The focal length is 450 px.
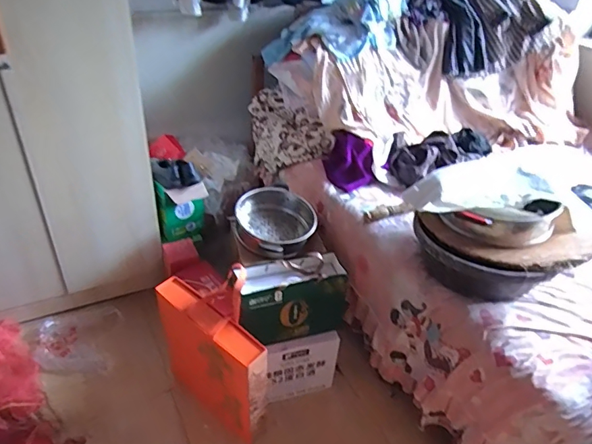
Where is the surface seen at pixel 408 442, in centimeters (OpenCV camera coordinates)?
(39.9, 79.1, 164.8)

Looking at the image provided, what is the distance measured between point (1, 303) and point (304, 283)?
1335 mm

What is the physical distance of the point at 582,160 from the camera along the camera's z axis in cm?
222.1

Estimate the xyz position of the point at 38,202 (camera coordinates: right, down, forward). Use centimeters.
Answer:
(-104.5, -7.8, 179.4)

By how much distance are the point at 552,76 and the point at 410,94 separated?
0.76 m

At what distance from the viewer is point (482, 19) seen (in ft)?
7.11

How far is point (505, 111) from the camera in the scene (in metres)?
2.37

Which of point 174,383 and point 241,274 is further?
point 174,383

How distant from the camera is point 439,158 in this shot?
1967 mm

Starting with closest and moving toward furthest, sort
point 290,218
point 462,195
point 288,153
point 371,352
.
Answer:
point 462,195
point 371,352
point 290,218
point 288,153

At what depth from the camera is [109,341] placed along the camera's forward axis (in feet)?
5.89

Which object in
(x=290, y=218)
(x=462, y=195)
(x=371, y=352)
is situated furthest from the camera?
(x=290, y=218)

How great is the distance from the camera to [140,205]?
1.89 metres

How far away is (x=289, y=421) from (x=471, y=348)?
2.647 ft

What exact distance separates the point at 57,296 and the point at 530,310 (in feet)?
5.91

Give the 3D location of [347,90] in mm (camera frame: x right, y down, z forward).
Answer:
(226, -582, 2029)

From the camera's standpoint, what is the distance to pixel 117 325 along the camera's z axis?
6.113 feet

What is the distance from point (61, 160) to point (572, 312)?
71.15 inches

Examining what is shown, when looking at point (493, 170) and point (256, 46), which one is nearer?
point (493, 170)

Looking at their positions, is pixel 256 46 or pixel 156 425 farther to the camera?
pixel 256 46

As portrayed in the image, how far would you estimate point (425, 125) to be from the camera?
2.21m

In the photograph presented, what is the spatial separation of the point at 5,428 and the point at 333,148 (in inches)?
65.55

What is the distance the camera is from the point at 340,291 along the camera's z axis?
148.7 cm
